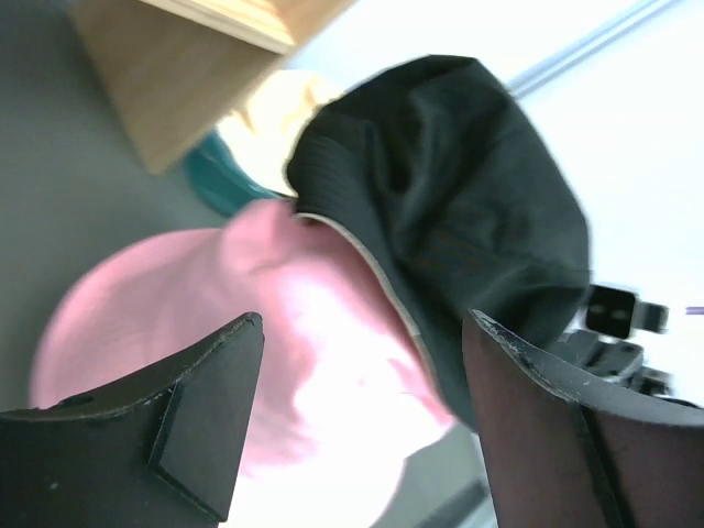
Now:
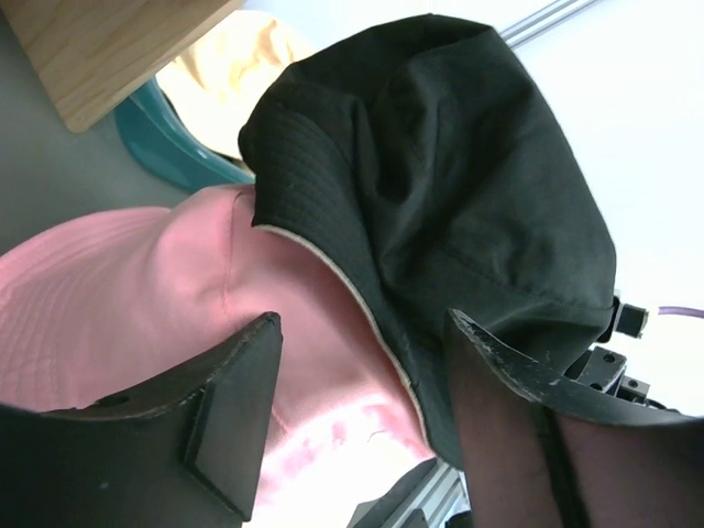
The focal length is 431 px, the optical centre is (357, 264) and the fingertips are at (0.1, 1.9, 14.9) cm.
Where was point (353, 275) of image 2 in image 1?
[369, 251]
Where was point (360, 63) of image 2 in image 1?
[373, 95]
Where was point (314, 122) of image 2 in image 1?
[337, 142]
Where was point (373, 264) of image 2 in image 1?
[386, 241]
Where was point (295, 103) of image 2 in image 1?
[324, 130]
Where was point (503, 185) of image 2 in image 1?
[487, 175]
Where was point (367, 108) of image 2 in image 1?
[379, 128]
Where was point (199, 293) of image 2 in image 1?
[251, 270]
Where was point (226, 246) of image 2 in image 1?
[272, 238]
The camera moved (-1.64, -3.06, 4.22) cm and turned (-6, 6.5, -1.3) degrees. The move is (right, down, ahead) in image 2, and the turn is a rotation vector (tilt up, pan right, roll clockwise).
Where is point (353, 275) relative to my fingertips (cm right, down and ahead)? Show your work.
Same point in image 1: (369, 251)
Lens distortion: small
Without the rotation = (369, 251) rotated by (6, -6.5, 1.3) degrees = (321, 205)
Disparity in y = 205 - 275 = -70 px
Pixels from centre = 205 - 264 = -59 px
Depth = (focal length * move down - pixels from centre * move ahead) / disparity = (431 * (-3.06) - (-59) * 4.22) / (-70) = (-1318.86 - (-248.98)) / (-70) = -1069.88 / (-70) = 15.3 cm
Right of the camera = (x - centre x) * depth / focal length = (353 - 357) * 15.3 / 431 = -0.1 cm
Down from the camera = (y - centre y) * depth / focal length = (275 - 264) * 15.3 / 431 = 0.4 cm
Offset = (right, down, depth) - fingertips = (-0.1, 0.4, 15.3) - (0.1, 1.9, 14.9) = (-0.2, -1.5, 0.4) cm
Between the fingers? maybe
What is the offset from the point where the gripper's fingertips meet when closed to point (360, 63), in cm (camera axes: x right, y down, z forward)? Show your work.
Same point in image 1: (373, 95)
Lens distortion: small
Without the rotation = (373, 95) rotated by (6, -6.5, 1.3) degrees = (328, 40)
Disparity in x = 328 - 360 = -32 px
Pixels from centre = 328 - 357 = -29 px
Depth = (focal length * move right - pixels from centre * move ahead) / disparity = (431 * (-1.64) - (-29) * 4.22) / (-32) = (-706.84 - (-122.38)) / (-32) = -584.46 / (-32) = 18.3 cm
Right of the camera = (x - centre x) * depth / focal length = (360 - 357) * 18.3 / 431 = 0.1 cm
Down from the camera = (y - centre y) * depth / focal length = (63 - 264) * 18.3 / 431 = -8.5 cm
Offset = (right, down, depth) - fingertips = (0.1, -8.5, 18.3) - (0.1, 1.9, 14.9) = (0.0, -10.4, 3.4) cm
Between the fingers? no
